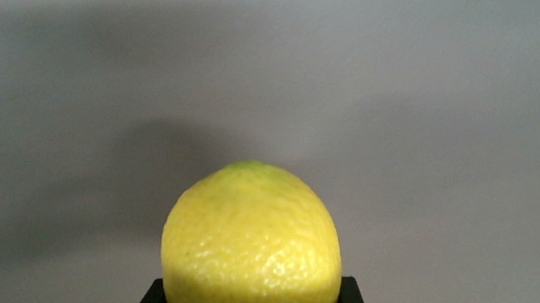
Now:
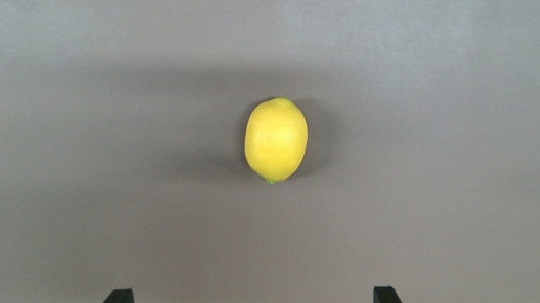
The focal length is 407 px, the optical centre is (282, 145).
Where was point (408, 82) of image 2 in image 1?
out of view
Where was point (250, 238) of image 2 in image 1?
hidden
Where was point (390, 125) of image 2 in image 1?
[458, 3]
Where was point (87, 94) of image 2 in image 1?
out of view
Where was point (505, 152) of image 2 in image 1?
out of view
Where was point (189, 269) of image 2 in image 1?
out of view
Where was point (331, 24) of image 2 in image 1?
out of view
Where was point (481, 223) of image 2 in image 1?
out of view
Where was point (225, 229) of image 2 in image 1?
hidden
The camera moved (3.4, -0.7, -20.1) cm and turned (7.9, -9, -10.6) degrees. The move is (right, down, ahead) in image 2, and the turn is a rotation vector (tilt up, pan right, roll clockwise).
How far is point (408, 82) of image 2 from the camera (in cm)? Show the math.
In image 1: out of view, so can't triangulate
Estimated depth ≈ 40.9 cm
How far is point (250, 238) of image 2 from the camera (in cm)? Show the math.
In image 1: hidden, so can't triangulate
Estimated depth ≈ 46.3 cm
